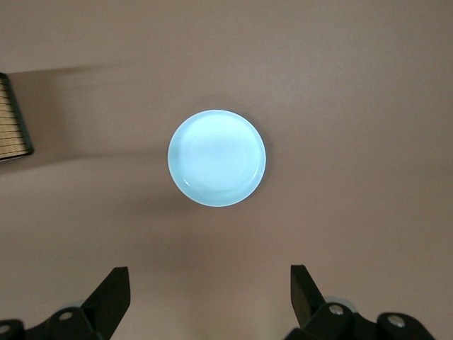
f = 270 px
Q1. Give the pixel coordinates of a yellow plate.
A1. can't see any yellow plate

